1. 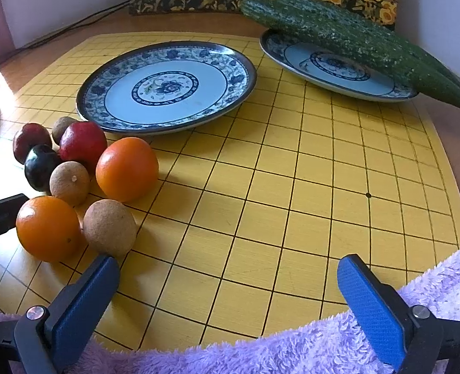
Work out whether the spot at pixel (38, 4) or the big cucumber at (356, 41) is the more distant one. The spot at pixel (38, 4)
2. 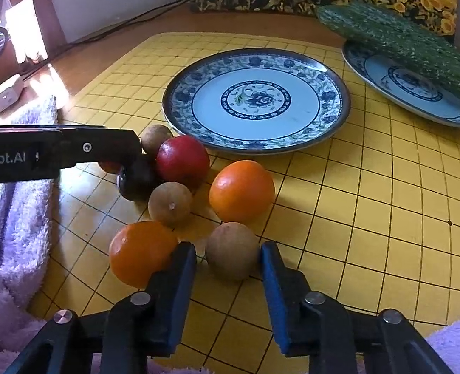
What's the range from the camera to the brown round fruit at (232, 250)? 10.9 cm
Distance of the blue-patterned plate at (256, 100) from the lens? 20.1 cm
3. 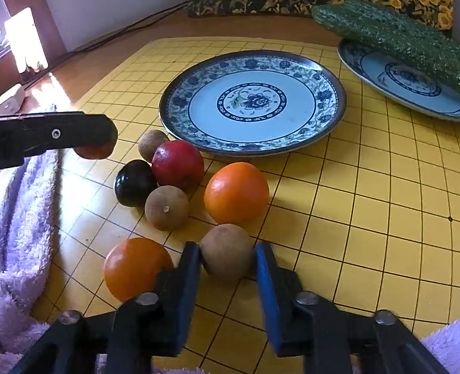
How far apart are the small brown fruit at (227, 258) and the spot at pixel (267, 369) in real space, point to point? 5.6 cm
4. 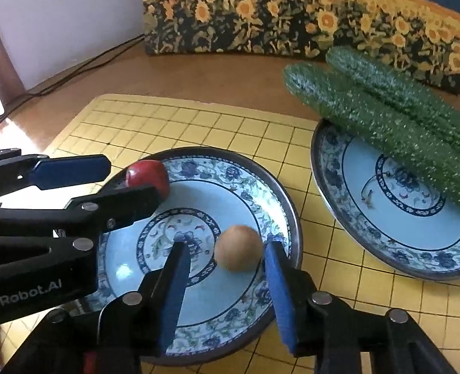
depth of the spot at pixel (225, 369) 11.5 cm
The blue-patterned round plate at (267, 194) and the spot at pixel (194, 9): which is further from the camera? The spot at pixel (194, 9)
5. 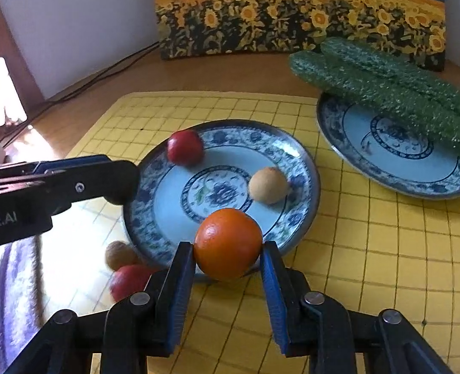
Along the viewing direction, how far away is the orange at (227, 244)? 10.9 cm
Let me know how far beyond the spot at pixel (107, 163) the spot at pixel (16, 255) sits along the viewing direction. 5.1 cm
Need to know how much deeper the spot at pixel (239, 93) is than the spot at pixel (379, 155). 10.1 cm
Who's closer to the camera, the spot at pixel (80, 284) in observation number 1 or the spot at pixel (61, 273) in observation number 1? The spot at pixel (80, 284) in observation number 1
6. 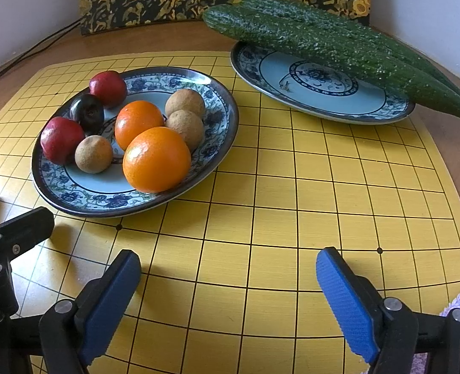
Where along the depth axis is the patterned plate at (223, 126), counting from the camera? 16.3 cm
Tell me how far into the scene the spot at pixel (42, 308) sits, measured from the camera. 10.0 cm
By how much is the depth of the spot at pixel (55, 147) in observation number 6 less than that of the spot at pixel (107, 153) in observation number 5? 12.9 cm
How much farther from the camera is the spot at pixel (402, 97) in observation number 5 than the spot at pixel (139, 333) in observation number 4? 10.9 cm
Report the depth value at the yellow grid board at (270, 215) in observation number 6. 13.7 cm
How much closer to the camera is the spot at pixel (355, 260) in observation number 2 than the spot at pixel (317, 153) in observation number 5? 9.0 cm
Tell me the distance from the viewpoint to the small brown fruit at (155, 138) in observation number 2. 16.2 cm
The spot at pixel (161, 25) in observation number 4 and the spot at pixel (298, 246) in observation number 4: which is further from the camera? The spot at pixel (161, 25) in observation number 4
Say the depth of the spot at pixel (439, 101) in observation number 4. 14.8 cm
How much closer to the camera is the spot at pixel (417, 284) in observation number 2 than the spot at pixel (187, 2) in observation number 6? 21.9 cm
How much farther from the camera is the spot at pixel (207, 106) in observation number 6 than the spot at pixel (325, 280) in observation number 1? 7.1 cm
